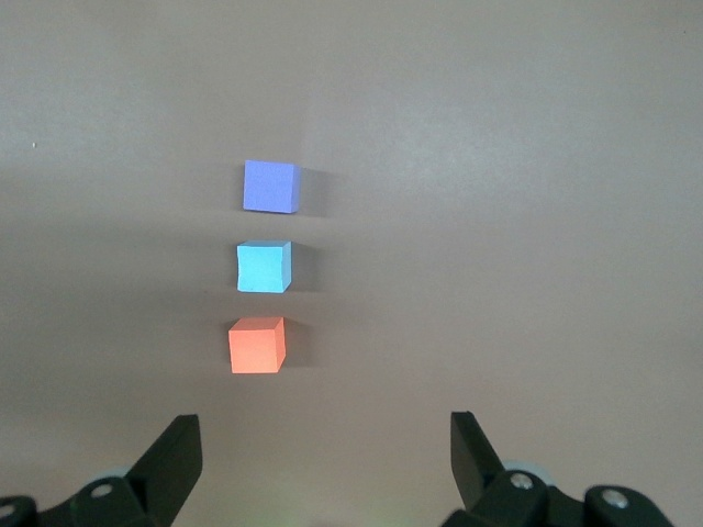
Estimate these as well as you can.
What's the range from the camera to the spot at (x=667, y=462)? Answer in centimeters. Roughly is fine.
64 cm from the camera.
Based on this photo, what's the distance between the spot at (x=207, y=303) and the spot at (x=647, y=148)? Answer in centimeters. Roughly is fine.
About 64 cm apart.
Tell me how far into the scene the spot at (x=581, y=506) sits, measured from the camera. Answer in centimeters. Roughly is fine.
10 cm, roughly.
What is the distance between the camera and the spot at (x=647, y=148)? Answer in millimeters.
Approximately 559 mm.
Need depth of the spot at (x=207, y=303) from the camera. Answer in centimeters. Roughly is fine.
Close to 62 cm.
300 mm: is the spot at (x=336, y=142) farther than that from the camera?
Yep.
